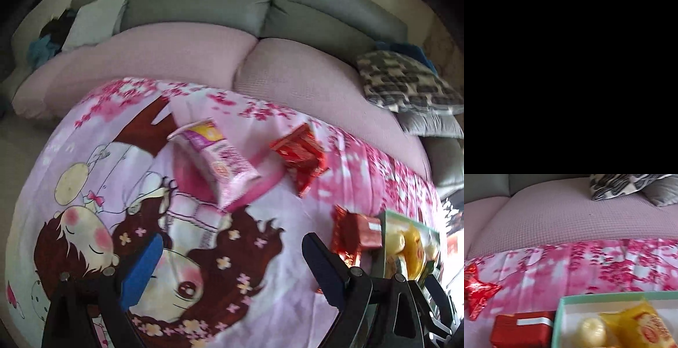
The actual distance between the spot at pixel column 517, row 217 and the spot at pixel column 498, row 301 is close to 0.292 m.
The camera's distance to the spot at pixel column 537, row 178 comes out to 0.830 m.
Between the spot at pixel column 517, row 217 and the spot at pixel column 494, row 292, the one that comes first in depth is the spot at pixel column 494, row 292.
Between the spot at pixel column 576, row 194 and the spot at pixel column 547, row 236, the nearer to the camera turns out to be the spot at pixel column 547, row 236.
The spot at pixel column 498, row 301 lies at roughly 0.261 m from the camera.
